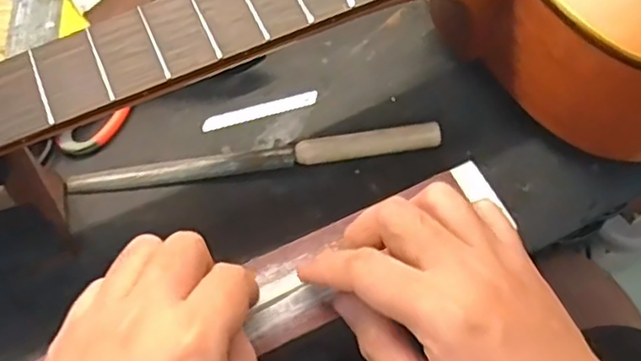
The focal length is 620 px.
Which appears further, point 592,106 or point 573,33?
point 592,106

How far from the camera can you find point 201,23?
0.318 meters

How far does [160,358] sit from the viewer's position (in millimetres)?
241

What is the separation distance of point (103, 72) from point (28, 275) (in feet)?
0.456

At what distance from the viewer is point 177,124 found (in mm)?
428

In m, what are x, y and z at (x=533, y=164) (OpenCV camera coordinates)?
(0.138, -0.010, 0.400)

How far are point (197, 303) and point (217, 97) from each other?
204 mm

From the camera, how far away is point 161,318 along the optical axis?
0.252 m

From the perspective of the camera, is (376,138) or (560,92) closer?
(560,92)

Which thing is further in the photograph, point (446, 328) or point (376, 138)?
point (376, 138)

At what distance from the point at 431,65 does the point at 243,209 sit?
0.555 ft

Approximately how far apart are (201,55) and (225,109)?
120 millimetres

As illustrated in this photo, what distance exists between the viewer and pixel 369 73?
17.32 inches

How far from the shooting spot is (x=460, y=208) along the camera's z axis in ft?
1.007

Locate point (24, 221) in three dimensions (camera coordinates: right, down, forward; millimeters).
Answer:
(-166, 23, 348)

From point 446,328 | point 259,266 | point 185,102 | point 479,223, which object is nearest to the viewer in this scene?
point 446,328

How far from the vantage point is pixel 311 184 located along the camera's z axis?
396 mm

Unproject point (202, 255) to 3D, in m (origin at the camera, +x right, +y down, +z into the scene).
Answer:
(-0.056, 0.035, 0.294)

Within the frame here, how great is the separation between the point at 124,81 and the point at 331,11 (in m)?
0.109

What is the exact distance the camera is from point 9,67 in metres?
0.318

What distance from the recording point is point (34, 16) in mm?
424

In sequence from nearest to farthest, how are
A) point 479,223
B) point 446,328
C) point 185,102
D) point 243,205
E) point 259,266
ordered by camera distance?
point 446,328
point 479,223
point 259,266
point 243,205
point 185,102

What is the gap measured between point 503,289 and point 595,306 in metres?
0.397
